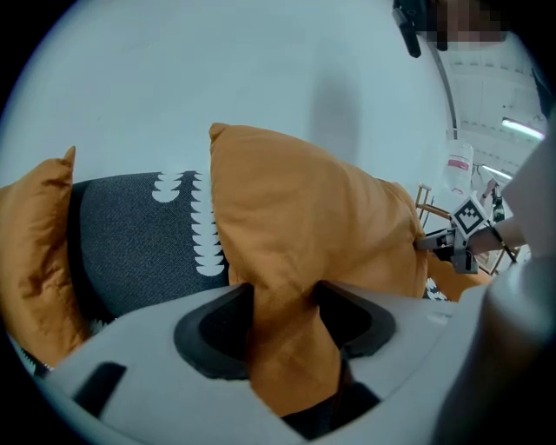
Prompt: Give me the range from the camera to the point at (225, 283). I need it in meters. Tell me briefly.
Response: Maybe 0.206 metres.

Prompt: From where this photo was taken, how far away is the point at (170, 215)? I need it in meters. Tell me briefly.
Response: The camera is 0.167 metres from the point at (170, 215).

Prompt: Taking 0.2 metres as the threshold, is the point at (379, 123) beyond it from the camera?
Response: Yep.

Prompt: The point at (373, 147) and the point at (347, 127): which one is nearer to the camera? Tell me briefly.
Response: The point at (347, 127).

Prompt: how far apart the point at (170, 215) and the point at (166, 217)
I need it in meters. Tell me briefly.
Response: My estimate is 0.008 metres.

Prompt: What's the as-the-crow-flies distance from the point at (347, 127) to the point at (379, 123)? I need it in meters. Tell me briefly.
Response: My estimate is 0.186 metres.

Prompt: how far away is the point at (166, 217) from the camera in this shot
I need it in meters. Tell me briefly.
Response: The point at (166, 217) sits about 0.165 metres away.

